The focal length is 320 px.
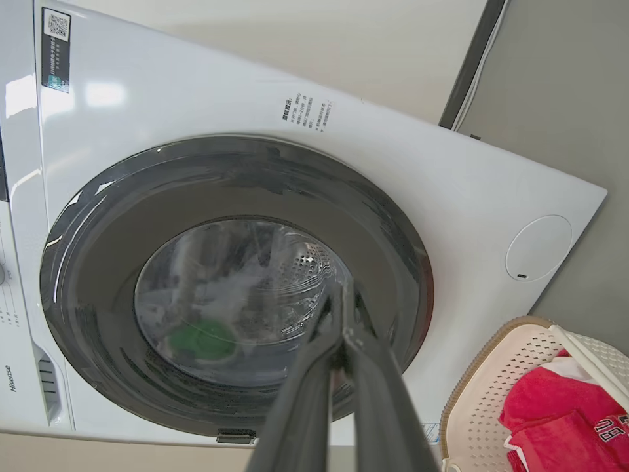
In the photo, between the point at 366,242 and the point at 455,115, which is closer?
the point at 366,242

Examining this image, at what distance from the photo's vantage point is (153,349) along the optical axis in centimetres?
48.6

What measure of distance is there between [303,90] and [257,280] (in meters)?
0.284

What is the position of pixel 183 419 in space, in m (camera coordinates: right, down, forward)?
(-0.219, 0.307, 0.528)

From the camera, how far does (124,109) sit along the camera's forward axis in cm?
36.0

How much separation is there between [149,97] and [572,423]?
2.099 feet

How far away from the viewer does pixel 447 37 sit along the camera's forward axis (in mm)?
892

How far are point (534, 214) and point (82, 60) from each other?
608 mm

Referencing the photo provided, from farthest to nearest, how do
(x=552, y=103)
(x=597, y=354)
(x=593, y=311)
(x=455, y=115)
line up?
1. (x=455, y=115)
2. (x=552, y=103)
3. (x=593, y=311)
4. (x=597, y=354)

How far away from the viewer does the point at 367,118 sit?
1.270 feet

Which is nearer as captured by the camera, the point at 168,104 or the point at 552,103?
the point at 168,104

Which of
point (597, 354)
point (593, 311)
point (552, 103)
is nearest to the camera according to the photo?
point (597, 354)

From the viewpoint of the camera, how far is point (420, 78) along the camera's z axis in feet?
3.062

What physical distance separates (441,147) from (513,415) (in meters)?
0.427

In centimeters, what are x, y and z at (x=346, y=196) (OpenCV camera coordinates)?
(3.8, -4.7, 38.0)

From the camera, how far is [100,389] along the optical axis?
0.478 m

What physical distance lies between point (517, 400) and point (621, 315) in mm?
201

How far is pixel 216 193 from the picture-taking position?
0.375m

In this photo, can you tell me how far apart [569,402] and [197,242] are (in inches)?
21.89

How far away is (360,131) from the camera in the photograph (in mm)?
391

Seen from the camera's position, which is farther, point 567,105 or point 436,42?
point 436,42

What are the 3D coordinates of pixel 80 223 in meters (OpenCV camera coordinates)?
(-0.258, -0.013, 0.372)

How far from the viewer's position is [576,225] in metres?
0.497
